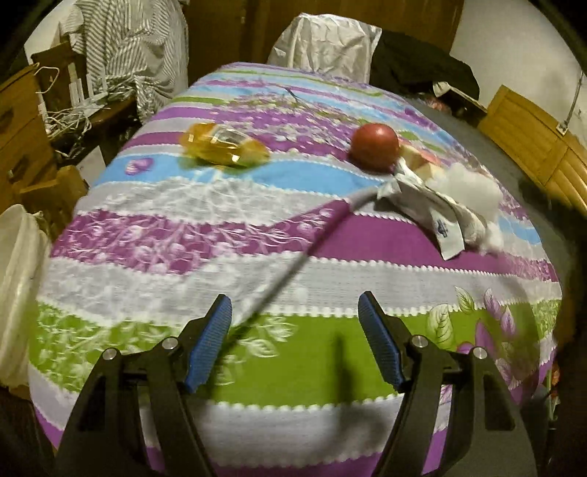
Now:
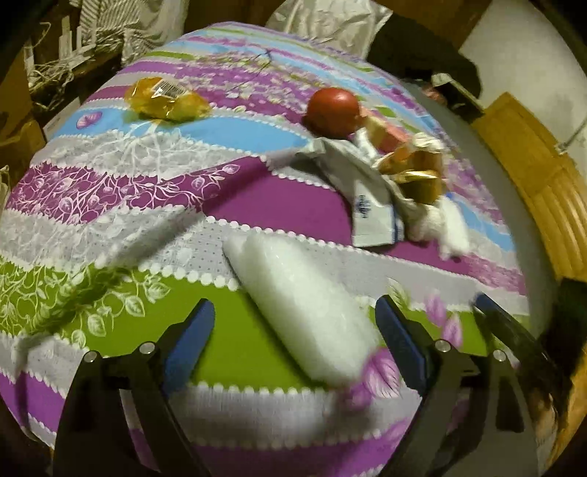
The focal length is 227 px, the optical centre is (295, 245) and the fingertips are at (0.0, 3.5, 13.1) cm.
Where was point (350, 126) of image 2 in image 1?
[391, 157]
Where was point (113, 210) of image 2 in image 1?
[220, 258]
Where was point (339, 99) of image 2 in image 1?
[380, 134]
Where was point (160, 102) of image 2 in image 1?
[222, 148]
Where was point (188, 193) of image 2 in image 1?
[300, 239]
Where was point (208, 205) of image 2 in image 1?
[312, 247]
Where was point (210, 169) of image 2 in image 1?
[308, 215]
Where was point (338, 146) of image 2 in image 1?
[410, 184]
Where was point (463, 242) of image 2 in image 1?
[500, 244]
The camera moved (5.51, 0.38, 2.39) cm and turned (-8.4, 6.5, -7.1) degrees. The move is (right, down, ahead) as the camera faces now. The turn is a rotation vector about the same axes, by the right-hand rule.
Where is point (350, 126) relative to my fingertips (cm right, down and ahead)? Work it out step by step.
Same point in image 1: (391, 157)
Lens distortion: too large to triangulate
Estimated depth ≈ 26.5 cm
Right of the camera ≈ 7.3 cm
Down from the camera ≈ -15.7 cm
Offset = (right, down, depth) − fingertips = (7.3, -15.7, 26.5) − (0.0, 3.5, 13.1) = (7.3, -19.2, 13.4) cm
Is that point where the fingertips would close? no
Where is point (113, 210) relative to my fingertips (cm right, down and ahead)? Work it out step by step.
Same point in image 1: (220, 258)
Lens distortion: too large to triangulate
Estimated depth ≈ 11.5 cm
Right of the camera ≈ -12.3 cm
Down from the camera ≈ -2.4 cm
Offset = (right, down, depth) − fingertips = (-12.3, -2.4, 11.5) − (0.0, 3.5, 13.1) = (-12.3, -5.9, -1.6) cm
Is that point where the fingertips would close? no
